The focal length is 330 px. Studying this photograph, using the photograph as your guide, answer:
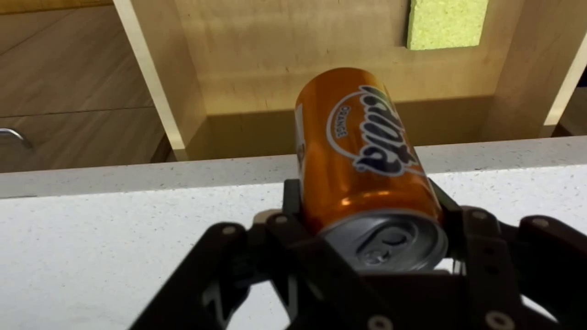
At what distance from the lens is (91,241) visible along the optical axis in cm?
32.0

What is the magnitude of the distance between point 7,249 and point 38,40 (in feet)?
1.949

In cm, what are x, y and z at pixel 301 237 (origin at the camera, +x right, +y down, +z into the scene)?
(0.2, 2.5, 10.8)

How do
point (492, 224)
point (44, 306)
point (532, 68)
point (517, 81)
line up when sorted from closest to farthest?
point (492, 224) < point (532, 68) < point (517, 81) < point (44, 306)

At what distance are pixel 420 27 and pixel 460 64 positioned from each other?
3.11 inches

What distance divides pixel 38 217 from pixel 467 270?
0.346 meters

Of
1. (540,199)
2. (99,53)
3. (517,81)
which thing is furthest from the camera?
(99,53)

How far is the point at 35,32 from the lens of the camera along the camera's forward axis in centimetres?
76.9

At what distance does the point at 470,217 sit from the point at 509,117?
304 mm

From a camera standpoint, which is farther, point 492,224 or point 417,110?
point 417,110

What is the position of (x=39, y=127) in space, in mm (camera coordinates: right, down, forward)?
(-336, -44, 437)

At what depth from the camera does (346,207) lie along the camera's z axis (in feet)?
0.411

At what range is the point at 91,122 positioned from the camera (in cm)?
43.4

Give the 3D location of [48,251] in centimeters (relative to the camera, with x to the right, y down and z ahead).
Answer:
(-24.5, 9.0, 33.1)

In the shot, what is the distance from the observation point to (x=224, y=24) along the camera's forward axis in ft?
1.118

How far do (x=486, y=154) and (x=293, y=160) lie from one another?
0.530 feet

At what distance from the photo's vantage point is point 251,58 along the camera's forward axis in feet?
1.192

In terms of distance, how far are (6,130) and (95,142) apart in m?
0.128

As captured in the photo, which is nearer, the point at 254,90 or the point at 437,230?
the point at 437,230

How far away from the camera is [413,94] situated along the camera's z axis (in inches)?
15.41

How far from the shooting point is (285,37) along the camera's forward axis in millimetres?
349

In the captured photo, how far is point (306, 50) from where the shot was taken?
35.8cm
